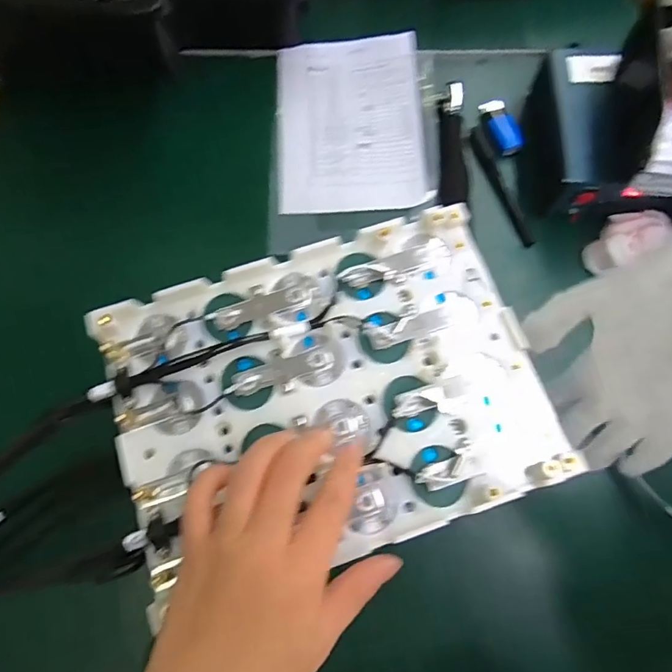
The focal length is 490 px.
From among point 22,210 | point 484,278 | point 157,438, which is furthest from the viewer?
point 22,210

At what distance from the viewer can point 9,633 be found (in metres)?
0.408

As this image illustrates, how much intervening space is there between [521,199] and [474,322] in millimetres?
249

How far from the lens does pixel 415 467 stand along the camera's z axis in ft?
0.888

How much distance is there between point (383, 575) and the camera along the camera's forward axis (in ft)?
0.739

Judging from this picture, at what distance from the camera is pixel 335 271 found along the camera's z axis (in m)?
0.308

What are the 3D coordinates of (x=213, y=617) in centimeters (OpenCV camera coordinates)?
(-4.9, 11.4, 19.7)

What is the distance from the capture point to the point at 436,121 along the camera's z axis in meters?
0.508

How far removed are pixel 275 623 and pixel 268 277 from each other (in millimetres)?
186

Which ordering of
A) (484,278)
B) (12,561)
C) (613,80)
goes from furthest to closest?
(613,80), (12,561), (484,278)

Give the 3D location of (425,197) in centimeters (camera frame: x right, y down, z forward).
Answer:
(8.9, -13.6, 48.2)

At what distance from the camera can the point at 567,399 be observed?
0.309 meters

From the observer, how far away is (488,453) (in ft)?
0.917

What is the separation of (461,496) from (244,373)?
0.461 ft

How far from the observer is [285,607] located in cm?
20.0

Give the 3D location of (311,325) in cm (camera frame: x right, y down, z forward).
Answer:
(-1.4, -0.6, 29.2)

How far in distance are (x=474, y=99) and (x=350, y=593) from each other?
0.494 metres

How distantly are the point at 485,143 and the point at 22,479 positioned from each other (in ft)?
1.758

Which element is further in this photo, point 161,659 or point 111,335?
point 111,335

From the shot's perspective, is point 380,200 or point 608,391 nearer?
point 608,391

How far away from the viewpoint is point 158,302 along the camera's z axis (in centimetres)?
29.5

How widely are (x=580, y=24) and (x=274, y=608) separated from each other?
2.466 feet

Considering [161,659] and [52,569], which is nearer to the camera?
[161,659]
